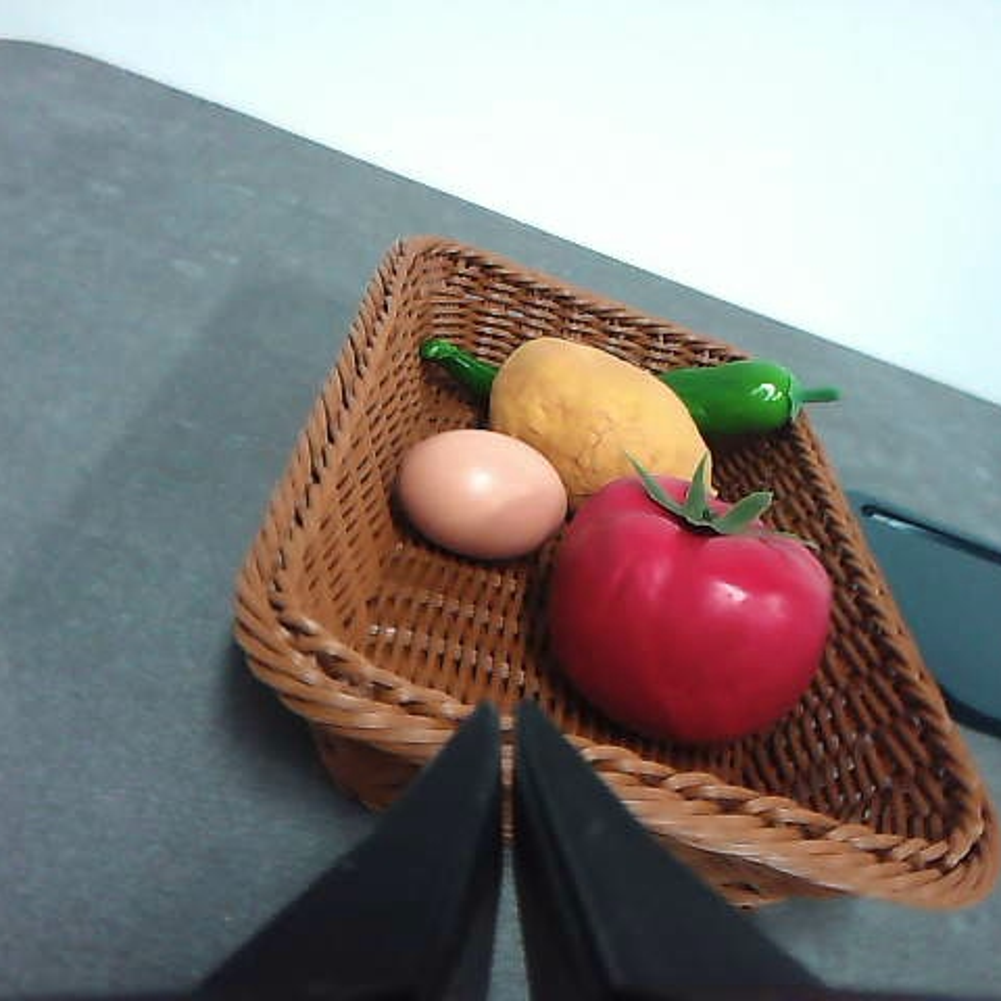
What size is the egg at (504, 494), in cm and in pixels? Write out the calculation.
Actual size ≈ 5.8 cm
Edge pixels: (397, 494), (566, 494)
Size in the image = 566 − 397 = 169 px
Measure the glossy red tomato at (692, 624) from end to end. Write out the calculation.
Actual size ≈ 7.7 cm
Edge pixels: (554, 576), (816, 667)
Size in the image = √((816 − 554)² + (667 − 576)²) = 277 px
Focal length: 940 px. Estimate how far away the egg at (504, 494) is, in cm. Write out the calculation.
Depth = focal length × actual size ÷ size in the image = 940 × 5.8 ÷ 169 = 32.3 cm
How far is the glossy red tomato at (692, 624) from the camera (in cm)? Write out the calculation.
Depth = focal length × actual size ÷ size in the image = 940 × 7.7 ÷ 277 = 26.1 cm
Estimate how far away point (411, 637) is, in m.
0.290
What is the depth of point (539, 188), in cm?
69.7
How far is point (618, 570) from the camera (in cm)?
26.2
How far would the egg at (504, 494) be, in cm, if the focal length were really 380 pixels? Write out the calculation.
Depth = focal length × actual size ÷ size in the image = 380 × 5.8 ÷ 169 = 13.0 cm
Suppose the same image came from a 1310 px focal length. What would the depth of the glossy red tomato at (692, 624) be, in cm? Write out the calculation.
Depth = focal length × actual size ÷ size in the image = 1310 × 7.7 ÷ 277 = 36.4 cm
